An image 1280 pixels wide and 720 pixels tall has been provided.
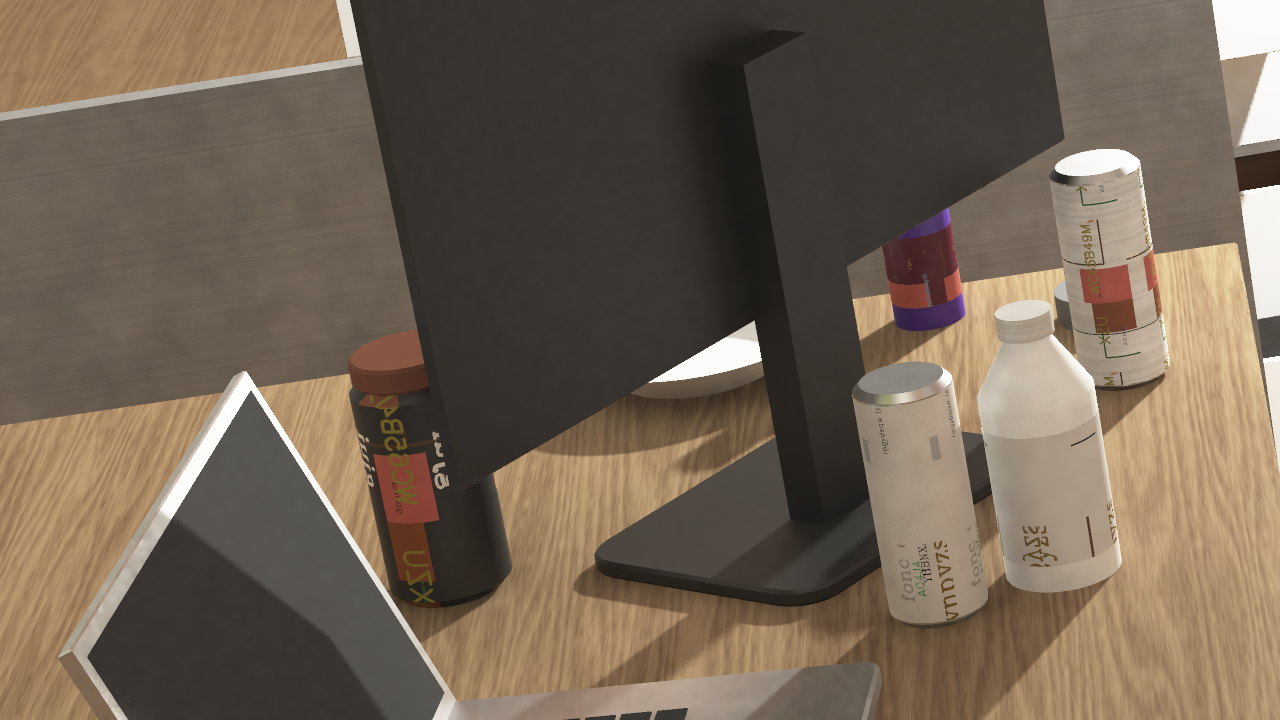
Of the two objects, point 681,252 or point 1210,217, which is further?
point 1210,217

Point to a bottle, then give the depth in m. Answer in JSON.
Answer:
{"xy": [1046, 458], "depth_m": 2.562}

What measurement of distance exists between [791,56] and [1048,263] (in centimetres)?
73.8

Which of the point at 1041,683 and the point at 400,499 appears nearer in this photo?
the point at 1041,683

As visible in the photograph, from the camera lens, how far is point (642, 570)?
2.696m

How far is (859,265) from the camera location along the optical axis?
335.9 cm

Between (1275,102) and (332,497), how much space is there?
1906mm

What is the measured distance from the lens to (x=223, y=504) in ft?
7.923

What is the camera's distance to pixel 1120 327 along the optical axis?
9.280 feet

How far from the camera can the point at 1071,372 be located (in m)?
2.565

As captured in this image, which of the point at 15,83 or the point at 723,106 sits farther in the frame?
the point at 15,83

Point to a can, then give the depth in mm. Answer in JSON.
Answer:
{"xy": [1110, 268], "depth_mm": 2816}

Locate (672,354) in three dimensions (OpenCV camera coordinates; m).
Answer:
(0.018, -0.003, 2.637)

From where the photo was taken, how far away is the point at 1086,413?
2.566 metres

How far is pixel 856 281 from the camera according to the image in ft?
11.034

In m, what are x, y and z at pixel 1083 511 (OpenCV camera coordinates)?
(0.234, 0.080, 2.576)

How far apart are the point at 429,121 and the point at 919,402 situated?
0.294 m

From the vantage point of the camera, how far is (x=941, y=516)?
8.361 feet

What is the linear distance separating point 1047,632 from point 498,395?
31.2 centimetres
